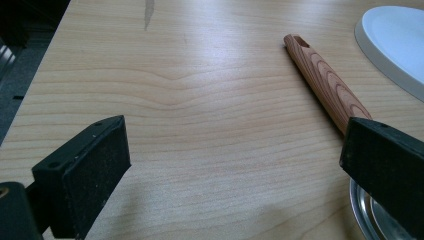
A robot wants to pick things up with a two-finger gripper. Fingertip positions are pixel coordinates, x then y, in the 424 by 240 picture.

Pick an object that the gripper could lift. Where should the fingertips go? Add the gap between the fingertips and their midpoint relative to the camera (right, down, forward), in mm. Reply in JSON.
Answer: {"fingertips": [[285, 96], [333, 61]], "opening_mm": 77, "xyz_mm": [82, -36, 178]}

